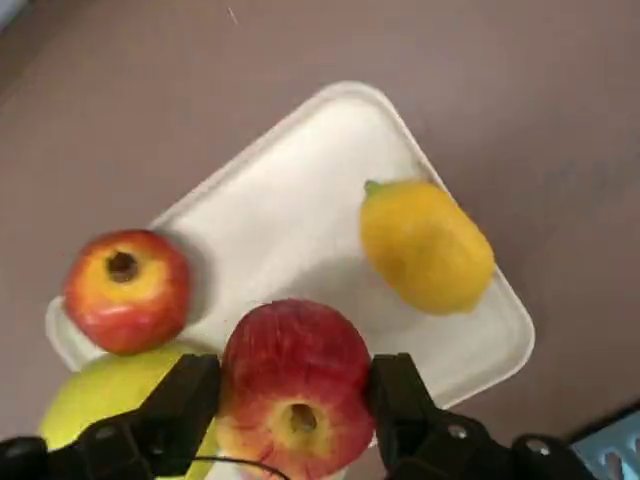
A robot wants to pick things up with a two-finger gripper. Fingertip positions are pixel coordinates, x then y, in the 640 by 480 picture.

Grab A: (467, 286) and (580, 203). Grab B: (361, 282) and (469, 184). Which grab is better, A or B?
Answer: B

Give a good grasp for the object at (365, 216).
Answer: [[369, 284], [472, 196]]

